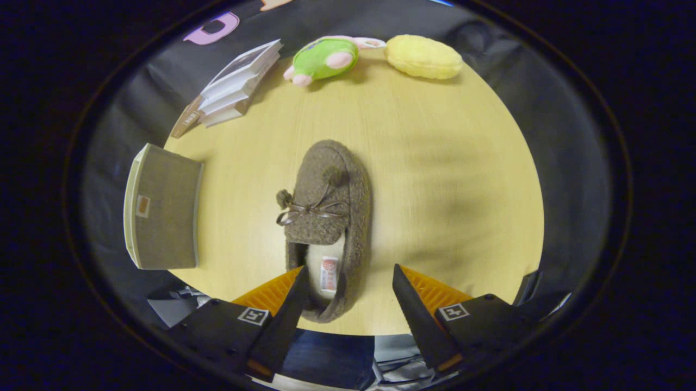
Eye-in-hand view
In this photo, of the tabletop located at (x=435, y=162) and point (x=230, y=210), the more distant one is point (x=230, y=210).
The distance from the camera to point (x=250, y=157) is 0.292 meters.
The tabletop located at (x=435, y=162) and point (x=408, y=193) sit about 0.071 meters from each other.
